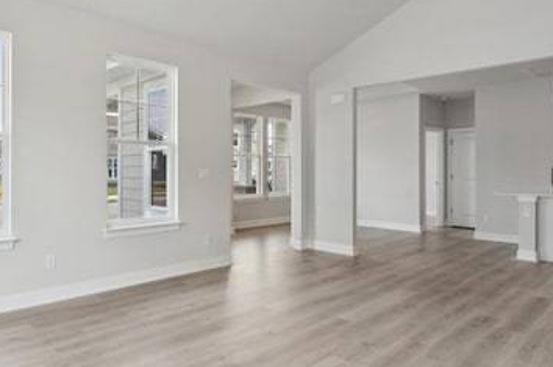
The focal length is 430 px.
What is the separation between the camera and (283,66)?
6.61m

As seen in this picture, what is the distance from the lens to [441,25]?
5.80 metres

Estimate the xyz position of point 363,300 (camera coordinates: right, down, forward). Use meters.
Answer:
(0.82, 1.15, 4.50)

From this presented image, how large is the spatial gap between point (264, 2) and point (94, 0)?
191 cm

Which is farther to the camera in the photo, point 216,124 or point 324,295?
point 216,124

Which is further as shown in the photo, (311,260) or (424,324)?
(311,260)

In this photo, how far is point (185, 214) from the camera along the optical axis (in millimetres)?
5296

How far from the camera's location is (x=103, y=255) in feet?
14.5

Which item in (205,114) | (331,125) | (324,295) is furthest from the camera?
(331,125)

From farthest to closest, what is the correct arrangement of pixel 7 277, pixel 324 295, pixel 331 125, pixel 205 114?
pixel 331 125 → pixel 205 114 → pixel 324 295 → pixel 7 277

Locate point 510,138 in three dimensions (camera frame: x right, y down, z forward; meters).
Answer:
(4.07, -0.83, 8.33)

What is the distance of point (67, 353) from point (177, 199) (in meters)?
2.49

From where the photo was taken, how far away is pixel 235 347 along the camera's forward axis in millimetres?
3218

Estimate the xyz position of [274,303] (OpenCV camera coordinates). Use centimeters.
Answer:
(-5, 116, 428)

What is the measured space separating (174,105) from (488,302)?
12.9 ft

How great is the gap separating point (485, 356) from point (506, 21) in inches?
154

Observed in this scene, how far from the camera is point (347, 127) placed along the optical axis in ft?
22.2

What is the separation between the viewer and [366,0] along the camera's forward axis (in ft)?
18.5

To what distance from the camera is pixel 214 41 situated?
5.33 m

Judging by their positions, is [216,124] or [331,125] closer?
[216,124]

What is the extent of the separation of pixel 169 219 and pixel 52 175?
160cm

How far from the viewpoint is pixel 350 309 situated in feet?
13.8

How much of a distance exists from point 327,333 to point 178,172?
261 cm
